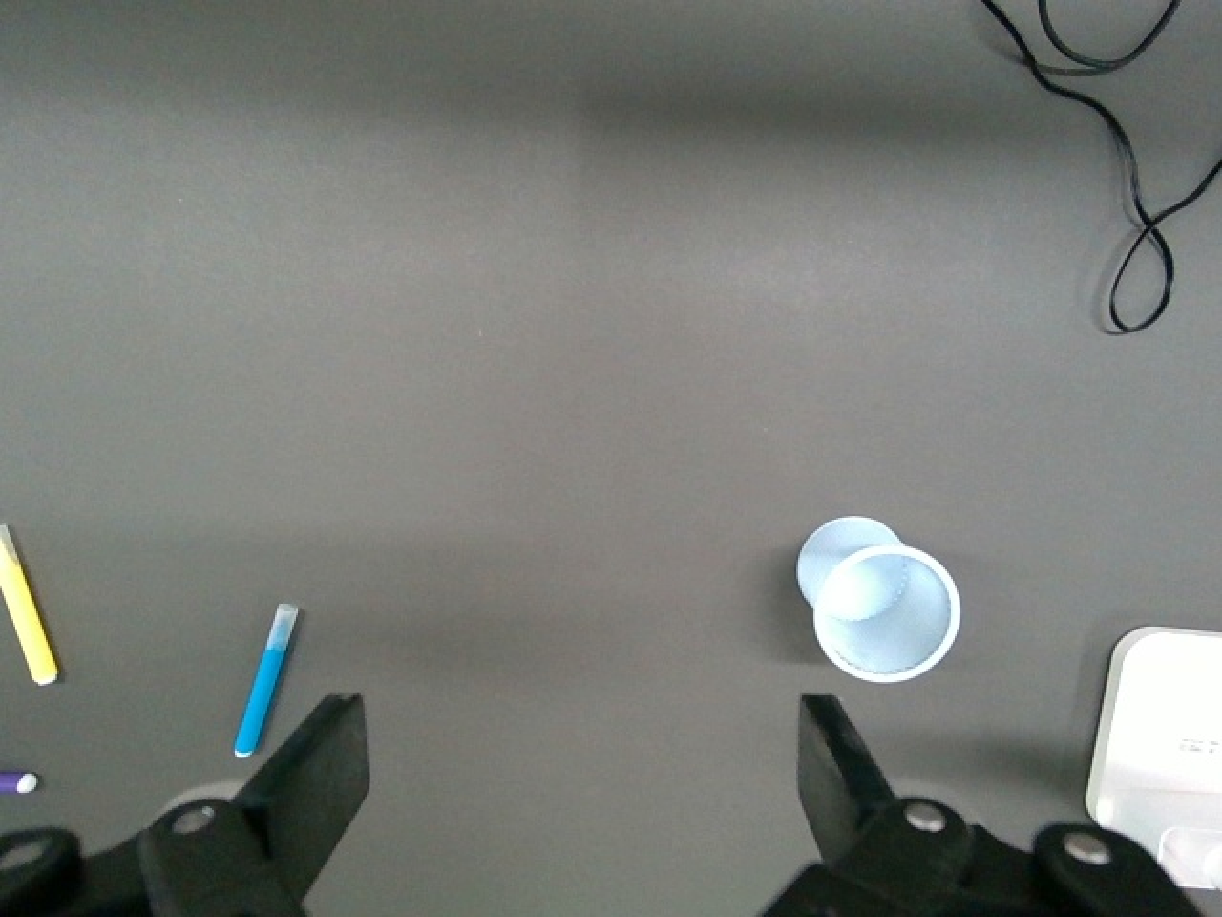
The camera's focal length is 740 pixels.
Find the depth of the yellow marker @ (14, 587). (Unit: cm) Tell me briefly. It's about 58.3 centimeters away.
